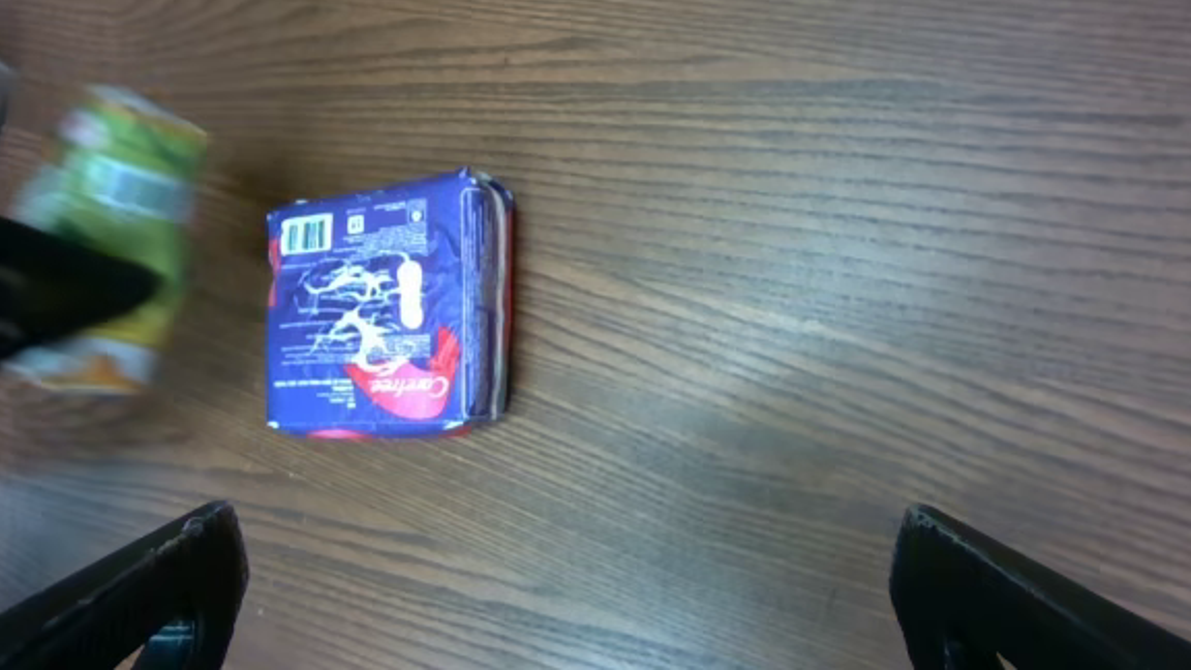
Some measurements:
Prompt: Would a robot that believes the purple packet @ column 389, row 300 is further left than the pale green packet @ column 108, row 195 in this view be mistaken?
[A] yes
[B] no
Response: A

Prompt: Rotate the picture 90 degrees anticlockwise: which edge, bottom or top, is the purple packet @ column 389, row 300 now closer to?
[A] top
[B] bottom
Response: B

